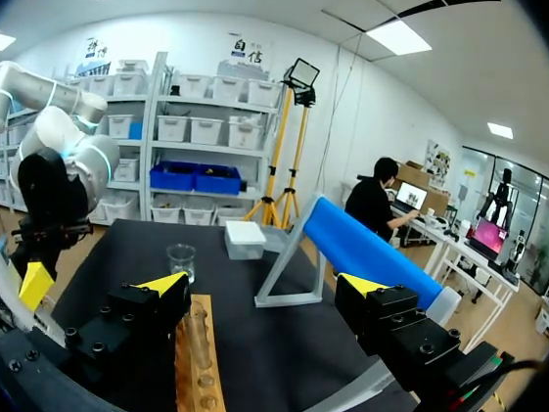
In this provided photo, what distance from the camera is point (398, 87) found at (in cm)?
256.9

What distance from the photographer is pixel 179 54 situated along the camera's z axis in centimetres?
168.6

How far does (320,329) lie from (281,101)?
1.82 meters

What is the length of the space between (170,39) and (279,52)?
1318mm

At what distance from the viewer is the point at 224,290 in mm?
453

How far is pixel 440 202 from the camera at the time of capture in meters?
2.55

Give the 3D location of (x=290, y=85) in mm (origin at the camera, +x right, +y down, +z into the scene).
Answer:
(144, -1024, 1549)

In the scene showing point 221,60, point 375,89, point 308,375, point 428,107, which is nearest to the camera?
point 308,375

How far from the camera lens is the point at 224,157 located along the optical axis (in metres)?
2.29

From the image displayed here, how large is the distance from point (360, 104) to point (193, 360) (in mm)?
3132

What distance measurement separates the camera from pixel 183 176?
167.4 centimetres

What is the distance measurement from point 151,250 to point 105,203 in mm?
1699

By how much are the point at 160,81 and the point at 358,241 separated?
6.334 ft

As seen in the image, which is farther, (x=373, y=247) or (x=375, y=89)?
(x=375, y=89)

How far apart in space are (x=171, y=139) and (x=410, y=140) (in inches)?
144.74

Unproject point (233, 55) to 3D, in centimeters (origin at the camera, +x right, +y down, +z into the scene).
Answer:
(-44.7, -172.0, 186.7)

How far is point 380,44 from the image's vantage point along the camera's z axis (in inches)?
67.91

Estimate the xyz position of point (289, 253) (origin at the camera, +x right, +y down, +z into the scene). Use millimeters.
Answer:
(28, 92, 389)

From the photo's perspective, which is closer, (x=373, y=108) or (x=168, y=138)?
(x=168, y=138)

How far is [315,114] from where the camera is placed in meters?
2.38

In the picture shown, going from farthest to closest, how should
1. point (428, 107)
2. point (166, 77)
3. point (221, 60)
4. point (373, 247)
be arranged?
point (428, 107), point (221, 60), point (166, 77), point (373, 247)

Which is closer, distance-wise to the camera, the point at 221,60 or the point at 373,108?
the point at 221,60

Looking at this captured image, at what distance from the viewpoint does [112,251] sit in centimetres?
45.2
